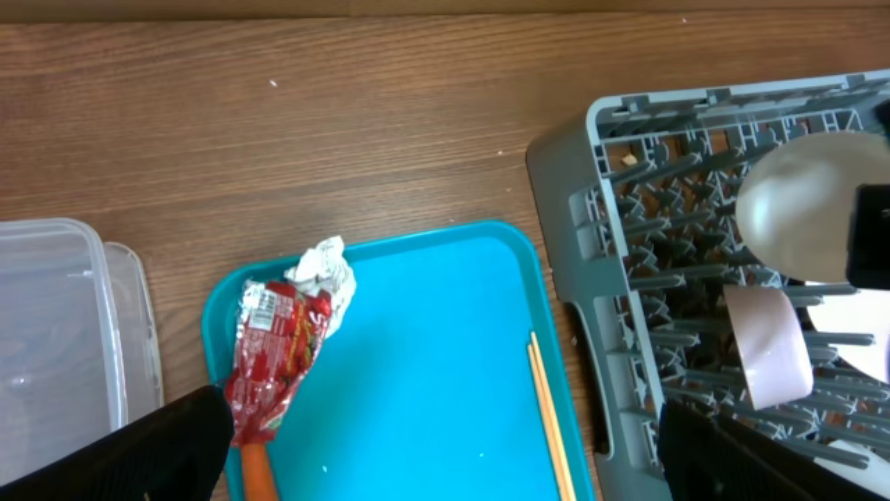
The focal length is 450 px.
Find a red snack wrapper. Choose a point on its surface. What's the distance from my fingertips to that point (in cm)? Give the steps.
Where the fingertips would meet: pixel (442, 411), depth ≈ 9.5 cm
Red snack wrapper: pixel (285, 317), depth ≈ 35.8 cm
Forward = object depth - fingertip depth = 35.8 - 9.5 = 26.3 cm
Right of the fingertips ≈ -12.7 cm
Down from the fingertips ≈ 1.9 cm
Straight-line distance = √(forward² + right² + down²) = √(26.3² + (-12.7)² + 1.9²) = 29.3 cm
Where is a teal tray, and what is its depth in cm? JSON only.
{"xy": [412, 426], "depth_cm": 40.5}
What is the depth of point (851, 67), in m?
0.645
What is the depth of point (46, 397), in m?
0.335
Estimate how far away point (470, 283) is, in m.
0.439
